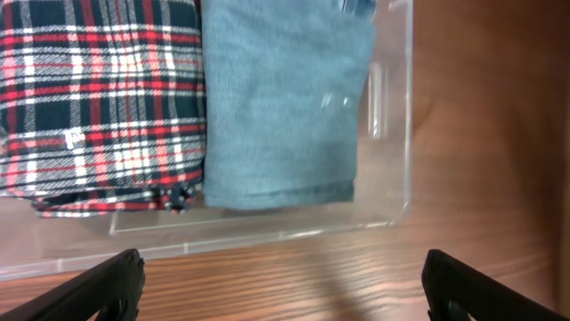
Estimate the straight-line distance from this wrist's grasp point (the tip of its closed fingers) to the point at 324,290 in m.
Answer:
0.37

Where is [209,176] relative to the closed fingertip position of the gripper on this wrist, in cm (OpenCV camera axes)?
(-6.3, -2.1, 15.0)

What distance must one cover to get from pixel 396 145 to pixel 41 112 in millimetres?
313

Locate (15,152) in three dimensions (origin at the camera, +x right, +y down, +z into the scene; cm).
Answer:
(-18.1, -0.6, 19.2)

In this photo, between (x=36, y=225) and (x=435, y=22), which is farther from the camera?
(x=435, y=22)

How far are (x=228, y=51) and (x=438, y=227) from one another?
0.47 metres

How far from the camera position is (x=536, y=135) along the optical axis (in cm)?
62.3

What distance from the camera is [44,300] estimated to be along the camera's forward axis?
0.06 meters

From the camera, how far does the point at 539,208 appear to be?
0.64m

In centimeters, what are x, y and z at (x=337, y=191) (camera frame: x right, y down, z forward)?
(5.6, 3.1, 30.5)

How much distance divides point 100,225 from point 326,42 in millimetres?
274

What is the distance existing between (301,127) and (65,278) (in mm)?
294

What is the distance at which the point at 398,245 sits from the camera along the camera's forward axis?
0.48m

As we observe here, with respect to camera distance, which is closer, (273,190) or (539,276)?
(273,190)

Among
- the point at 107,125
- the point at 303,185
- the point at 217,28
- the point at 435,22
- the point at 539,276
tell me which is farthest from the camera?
the point at 539,276

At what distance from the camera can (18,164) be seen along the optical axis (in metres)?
0.19

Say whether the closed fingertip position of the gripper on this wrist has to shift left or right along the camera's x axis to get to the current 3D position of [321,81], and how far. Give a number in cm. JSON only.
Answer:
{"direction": "right", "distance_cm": 3.7}

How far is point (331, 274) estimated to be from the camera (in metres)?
0.43

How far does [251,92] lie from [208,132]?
0.05 m

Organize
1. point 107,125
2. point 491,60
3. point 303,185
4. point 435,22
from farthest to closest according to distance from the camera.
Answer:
1. point 491,60
2. point 435,22
3. point 303,185
4. point 107,125

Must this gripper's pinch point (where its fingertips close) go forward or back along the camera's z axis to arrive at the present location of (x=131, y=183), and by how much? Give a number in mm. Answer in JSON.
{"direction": "forward", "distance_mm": 116}

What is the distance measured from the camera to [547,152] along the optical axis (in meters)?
0.64

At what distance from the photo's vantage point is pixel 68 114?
197mm

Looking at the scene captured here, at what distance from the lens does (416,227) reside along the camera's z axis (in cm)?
49.2

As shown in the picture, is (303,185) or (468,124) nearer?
(303,185)

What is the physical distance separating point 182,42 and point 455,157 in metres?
0.50

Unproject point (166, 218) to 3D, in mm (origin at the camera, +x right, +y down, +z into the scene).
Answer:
(-120, 57, 292)
